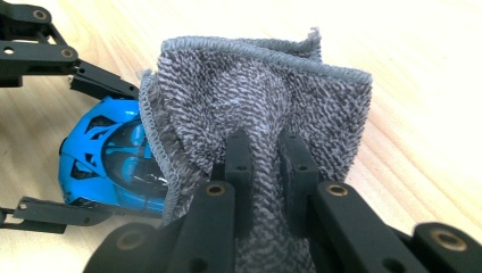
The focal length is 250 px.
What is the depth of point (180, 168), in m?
0.09
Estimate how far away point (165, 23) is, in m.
0.20
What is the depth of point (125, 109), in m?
0.14
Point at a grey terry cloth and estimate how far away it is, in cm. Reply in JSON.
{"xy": [256, 87], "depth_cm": 9.2}
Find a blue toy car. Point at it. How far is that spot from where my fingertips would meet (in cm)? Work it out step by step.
Where the fingertips would meet: pixel (260, 150), depth ≈ 11.2 cm
Blue toy car: pixel (110, 178), depth ≈ 13.0 cm
Forward = object depth - fingertip depth = 13.0 - 11.2 = 1.8 cm
Right of the fingertips ≈ -7.8 cm
Down from the fingertips ≈ 1.6 cm
Straight-line distance = sqrt(forward^2 + right^2 + down^2) = sqrt(1.8^2 + (-7.8)^2 + 1.6^2) = 8.2 cm
